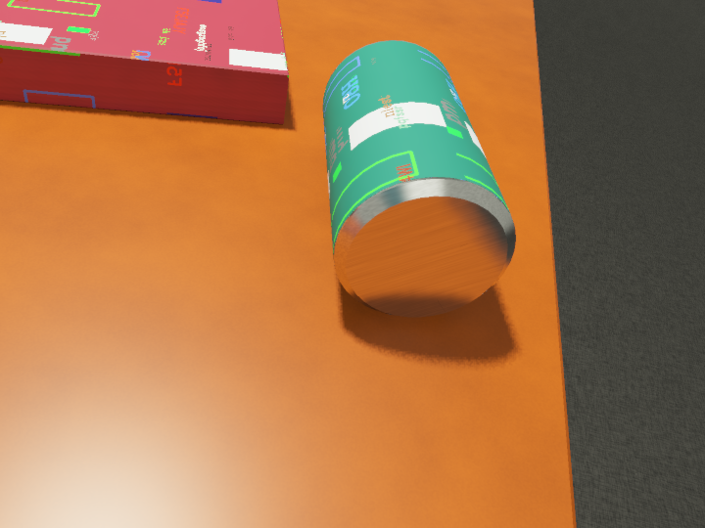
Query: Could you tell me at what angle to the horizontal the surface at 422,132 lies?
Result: Approximately 7 deg
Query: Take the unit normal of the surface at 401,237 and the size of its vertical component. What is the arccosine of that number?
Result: Approximately 90 deg
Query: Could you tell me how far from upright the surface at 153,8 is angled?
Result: Approximately 90 deg
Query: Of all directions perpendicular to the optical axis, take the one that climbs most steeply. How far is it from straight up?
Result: Approximately 41 deg
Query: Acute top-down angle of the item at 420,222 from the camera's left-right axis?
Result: Approximately 86 deg
